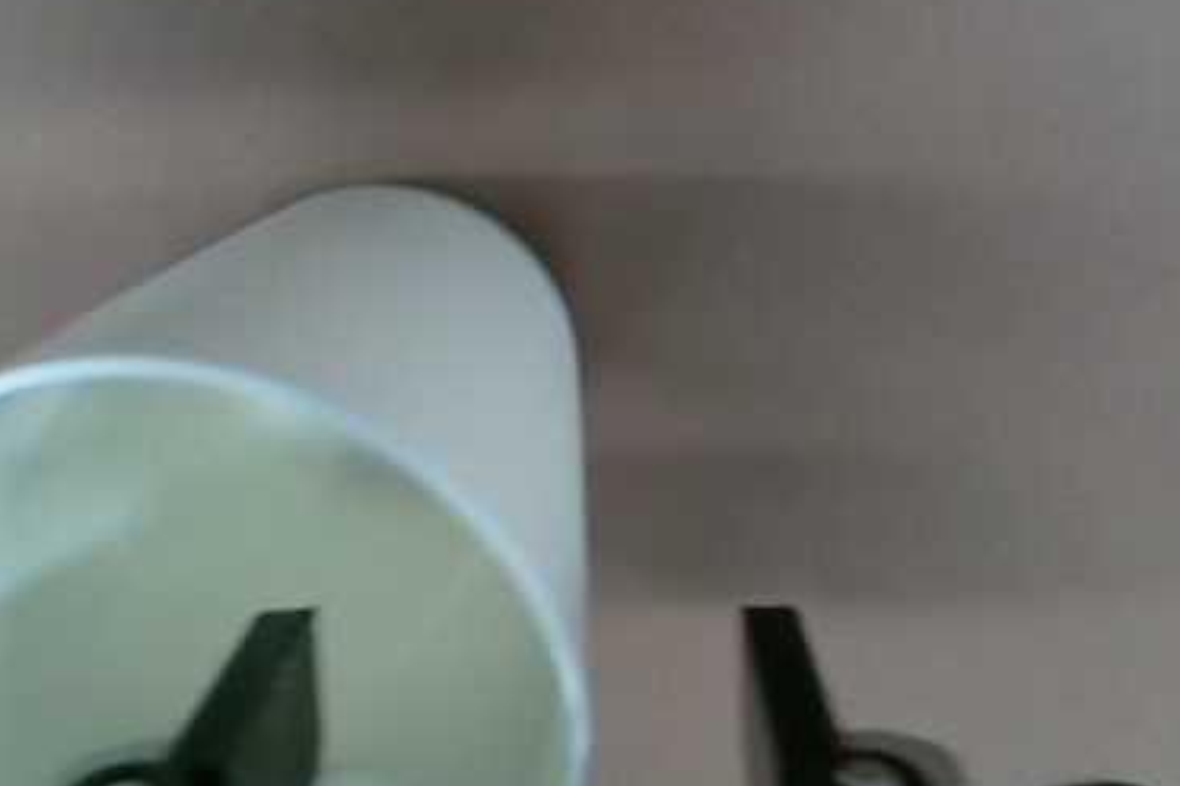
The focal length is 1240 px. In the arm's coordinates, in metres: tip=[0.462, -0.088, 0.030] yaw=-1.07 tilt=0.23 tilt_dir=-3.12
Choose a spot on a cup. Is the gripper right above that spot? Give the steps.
Cup: at (74, 536)
Going straight down, the gripper lands at: (527, 663)
Gap right in the image: about -0.057 m
Gap up in the image: about 0.020 m
Image right, in the arm's axes = (cos(yaw), sin(yaw)) = (cos(-1.07), sin(-1.07)) = (0.480, -0.877)
Image up, in the arm's axes = (-sin(yaw), cos(yaw)) = (0.877, 0.480)
Move = gap right * image right + gap up * image up = -0.057 * (0.480, -0.877) + 0.020 * (0.877, 0.480) = (-0.010, 0.060) m
Target = tip + move = (0.462, -0.088) + (-0.010, 0.060) = (0.452, -0.028) m
Distance to move = sqrt((-0.010)^2 + 0.060^2) = 0.061 m
Lined up (within 0.02 m)? 0.061 >= 0.02, so no
